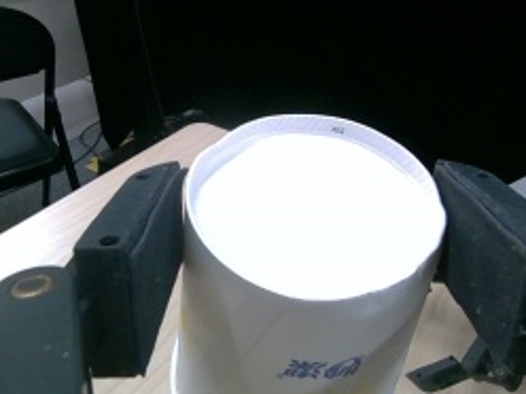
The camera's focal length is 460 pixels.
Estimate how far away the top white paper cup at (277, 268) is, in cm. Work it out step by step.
Real size: about 4.7 cm
Edges: (186, 262), (429, 279)
Apparent size = sqrt((429 - 186)^2 + (279 - 262)^2) = 244 px
Depth = focal length * real size / apparent size = 460 * 4.7 / 244 = 8.9 cm
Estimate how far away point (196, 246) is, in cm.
8.9
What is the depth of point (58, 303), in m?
0.062
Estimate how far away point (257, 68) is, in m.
1.246
